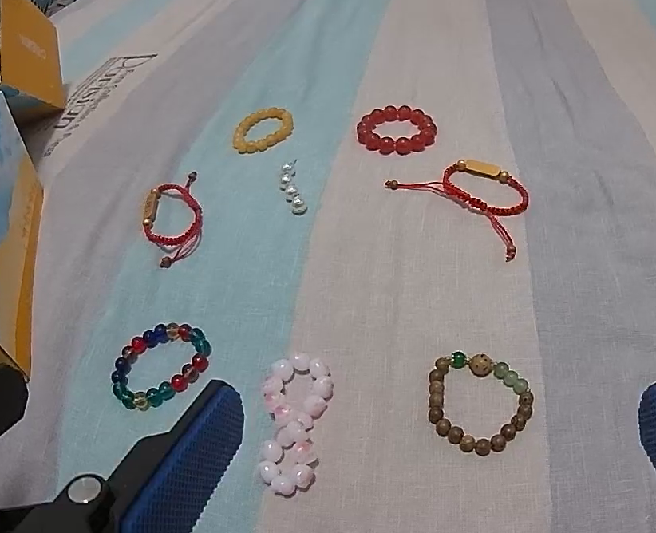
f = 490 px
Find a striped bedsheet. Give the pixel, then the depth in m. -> (x=634, y=250), 0.298 meters
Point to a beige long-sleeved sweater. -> Not in this picture
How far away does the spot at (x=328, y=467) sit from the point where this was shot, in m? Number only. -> 0.241
